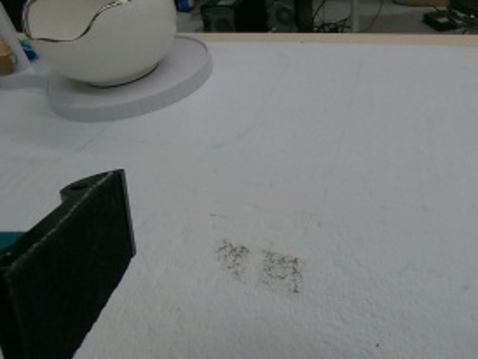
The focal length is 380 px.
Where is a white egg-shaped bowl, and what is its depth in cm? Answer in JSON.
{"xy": [100, 23], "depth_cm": 29.9}
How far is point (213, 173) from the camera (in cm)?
26.3
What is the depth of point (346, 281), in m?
0.187
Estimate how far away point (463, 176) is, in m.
0.234
